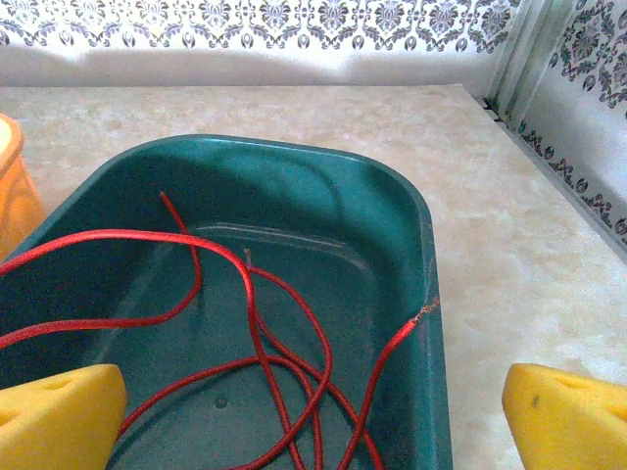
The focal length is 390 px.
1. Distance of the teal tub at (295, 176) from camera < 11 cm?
no
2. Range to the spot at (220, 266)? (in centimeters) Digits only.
22.9
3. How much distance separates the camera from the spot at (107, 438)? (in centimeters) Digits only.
8.6
